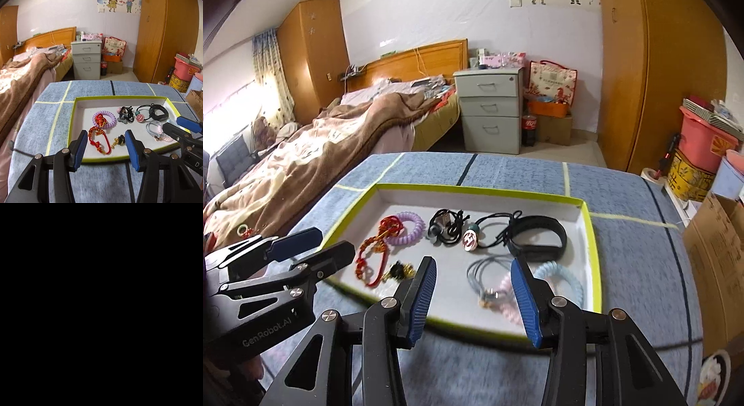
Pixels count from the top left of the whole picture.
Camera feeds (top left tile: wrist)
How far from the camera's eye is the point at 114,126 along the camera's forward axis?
20.6 centimetres

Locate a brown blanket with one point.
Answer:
[13, 87]

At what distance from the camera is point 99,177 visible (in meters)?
0.125

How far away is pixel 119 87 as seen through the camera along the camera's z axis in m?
0.329

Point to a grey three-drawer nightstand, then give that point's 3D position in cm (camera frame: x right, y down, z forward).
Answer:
(86, 60), at (-20.2, -55.2, 119.0)

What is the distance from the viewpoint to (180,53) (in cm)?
68.6

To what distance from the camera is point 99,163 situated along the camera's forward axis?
0.145 metres

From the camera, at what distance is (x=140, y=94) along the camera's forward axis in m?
0.305

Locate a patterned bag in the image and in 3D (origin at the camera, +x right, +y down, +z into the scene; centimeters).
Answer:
[115, 46], at (20.6, -87.4, 132.6)

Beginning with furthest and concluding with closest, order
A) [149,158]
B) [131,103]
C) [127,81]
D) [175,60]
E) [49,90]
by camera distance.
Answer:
[175,60]
[127,81]
[49,90]
[131,103]
[149,158]

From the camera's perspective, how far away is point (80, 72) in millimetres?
1311

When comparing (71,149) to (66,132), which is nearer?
(71,149)

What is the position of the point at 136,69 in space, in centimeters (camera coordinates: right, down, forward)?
(58.9, -55.0, 148.3)

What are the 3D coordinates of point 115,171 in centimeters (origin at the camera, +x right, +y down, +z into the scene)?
(2.3, 12.1, 13.3)

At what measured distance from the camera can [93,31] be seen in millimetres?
1286

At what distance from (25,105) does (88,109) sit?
0.411 metres

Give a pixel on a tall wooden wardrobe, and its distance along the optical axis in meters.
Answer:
(166, 40), 0.662 meters

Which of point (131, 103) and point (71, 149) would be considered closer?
point (71, 149)

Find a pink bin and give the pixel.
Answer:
(185, 68)

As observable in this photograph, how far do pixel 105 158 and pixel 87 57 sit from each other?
4.095 feet

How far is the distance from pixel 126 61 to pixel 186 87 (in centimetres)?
115.5

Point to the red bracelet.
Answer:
(98,140)

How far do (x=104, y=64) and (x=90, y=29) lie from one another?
68.4 centimetres
